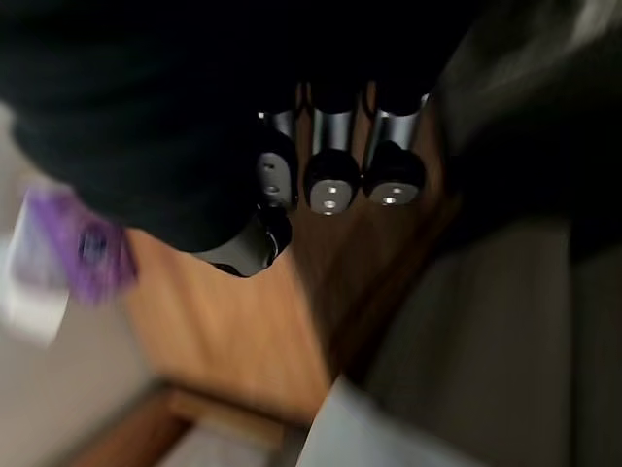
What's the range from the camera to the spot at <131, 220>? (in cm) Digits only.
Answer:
7.4
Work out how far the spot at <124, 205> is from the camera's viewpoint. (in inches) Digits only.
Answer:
2.7
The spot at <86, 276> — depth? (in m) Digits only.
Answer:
0.402
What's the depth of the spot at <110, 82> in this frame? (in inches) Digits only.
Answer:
1.9
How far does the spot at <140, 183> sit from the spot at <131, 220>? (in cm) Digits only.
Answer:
1.5
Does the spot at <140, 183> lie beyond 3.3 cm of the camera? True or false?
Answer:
true
